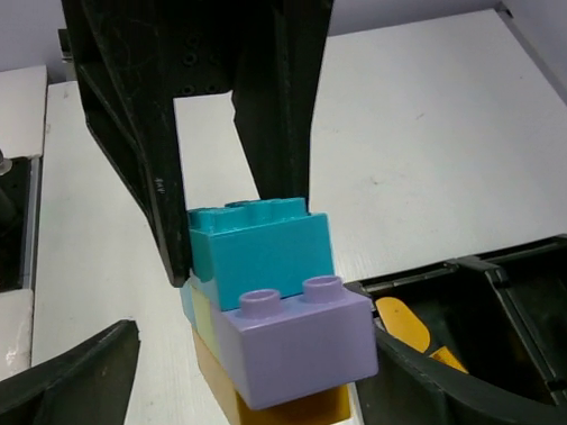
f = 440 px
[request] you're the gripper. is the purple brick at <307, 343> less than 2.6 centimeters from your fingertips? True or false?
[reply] false
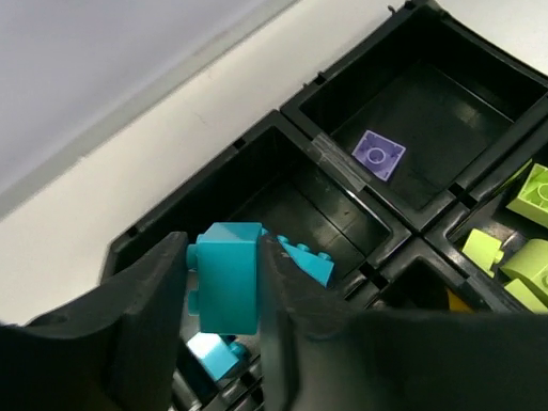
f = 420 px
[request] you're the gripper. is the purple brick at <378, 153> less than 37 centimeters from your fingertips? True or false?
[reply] true
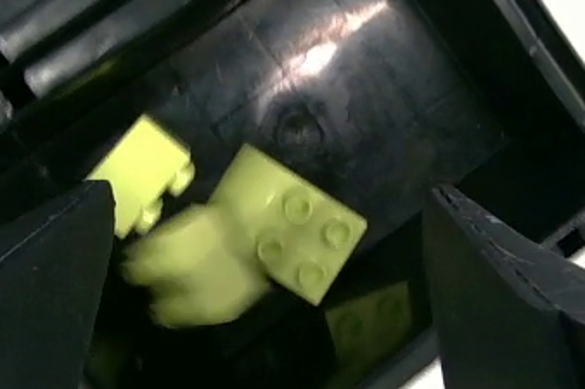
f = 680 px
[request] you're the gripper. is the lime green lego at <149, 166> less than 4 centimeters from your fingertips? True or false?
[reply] false
